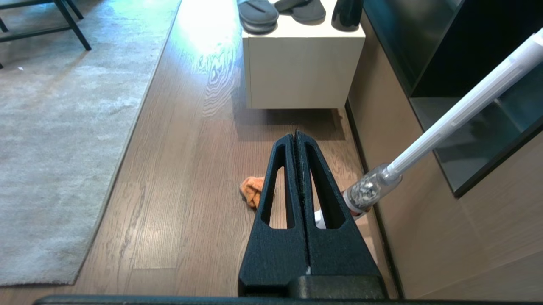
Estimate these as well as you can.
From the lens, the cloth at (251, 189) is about 88.7 centimetres away.
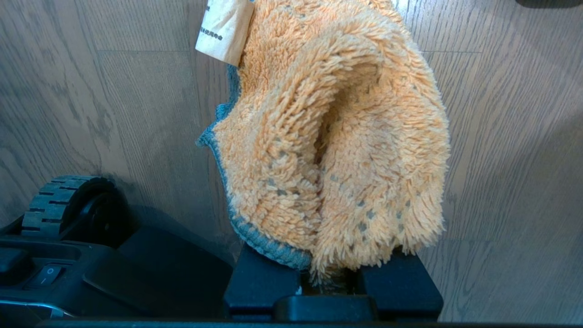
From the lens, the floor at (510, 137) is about 42.4 centimetres away.
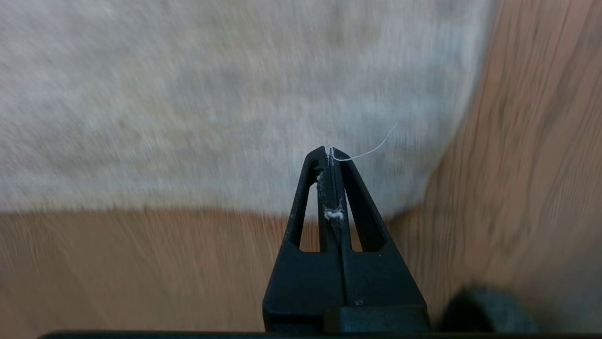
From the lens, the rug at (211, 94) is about 29.5 centimetres away.
